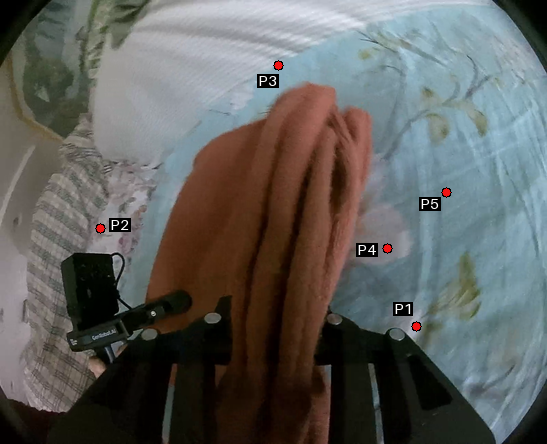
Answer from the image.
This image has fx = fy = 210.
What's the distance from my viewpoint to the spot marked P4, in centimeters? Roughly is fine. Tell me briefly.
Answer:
About 11cm.
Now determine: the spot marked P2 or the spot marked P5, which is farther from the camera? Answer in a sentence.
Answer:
The spot marked P2 is the more distant one.
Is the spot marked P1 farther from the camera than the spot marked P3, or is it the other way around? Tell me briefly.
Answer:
The spot marked P3, I'd say.
